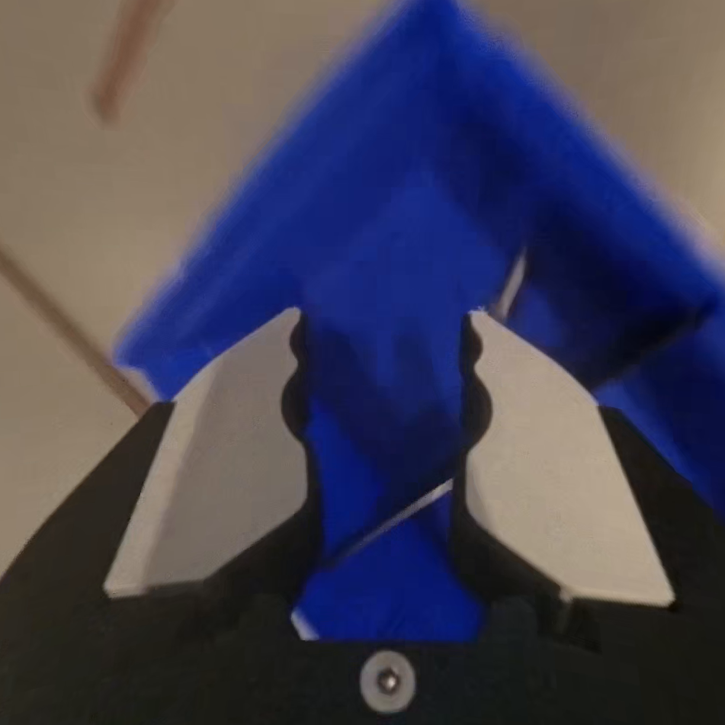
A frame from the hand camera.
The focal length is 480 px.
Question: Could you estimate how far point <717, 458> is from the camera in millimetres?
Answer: 228

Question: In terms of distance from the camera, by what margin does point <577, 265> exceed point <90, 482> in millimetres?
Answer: 158

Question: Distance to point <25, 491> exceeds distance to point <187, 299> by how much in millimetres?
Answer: 211

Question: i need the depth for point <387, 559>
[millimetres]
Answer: 265

